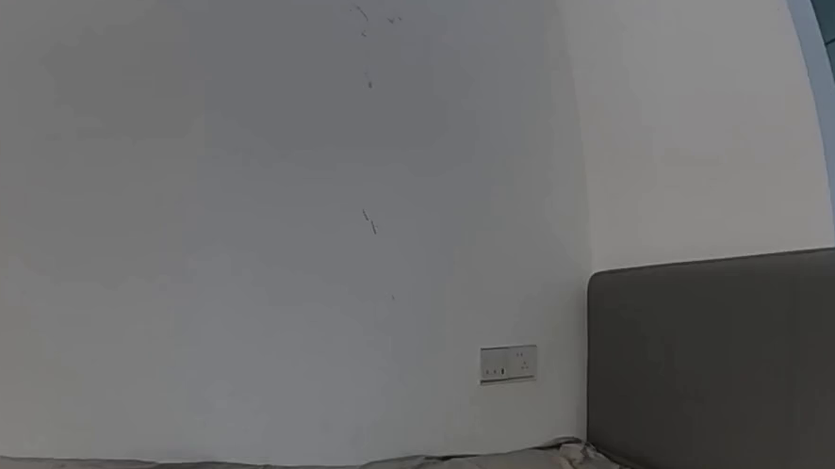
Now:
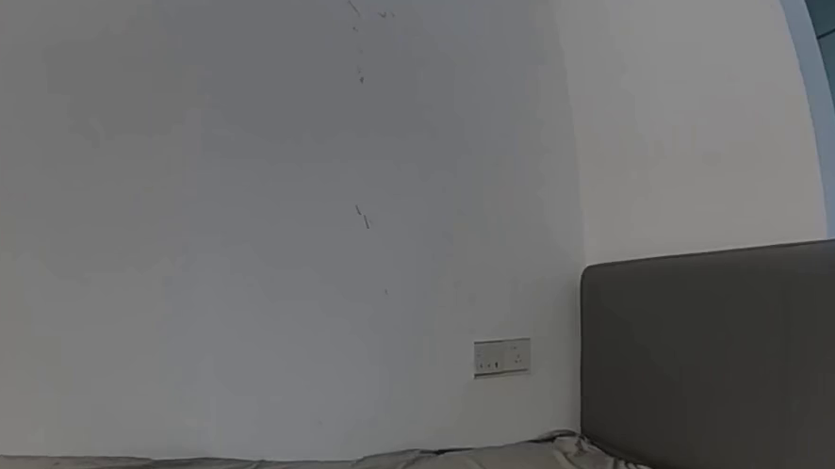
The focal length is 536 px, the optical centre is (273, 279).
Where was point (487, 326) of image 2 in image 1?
[493, 332]
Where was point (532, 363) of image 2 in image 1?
[539, 370]
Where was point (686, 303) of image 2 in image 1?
[692, 311]
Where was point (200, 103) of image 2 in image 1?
[208, 107]
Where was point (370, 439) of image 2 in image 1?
[375, 444]
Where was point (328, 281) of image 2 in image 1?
[334, 286]
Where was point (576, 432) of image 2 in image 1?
[581, 439]
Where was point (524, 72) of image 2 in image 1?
[532, 77]
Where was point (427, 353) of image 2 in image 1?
[433, 359]
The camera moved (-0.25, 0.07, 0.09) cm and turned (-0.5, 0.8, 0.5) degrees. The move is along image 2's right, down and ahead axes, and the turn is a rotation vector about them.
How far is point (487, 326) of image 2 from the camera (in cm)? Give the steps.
Same point in image 1: (493, 332)
Lens distortion: too large to triangulate
Depth by eye ≈ 141.3 cm
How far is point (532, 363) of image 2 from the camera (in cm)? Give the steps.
Same point in image 1: (539, 370)
Lens distortion: too large to triangulate
Depth by eye ≈ 141.2 cm
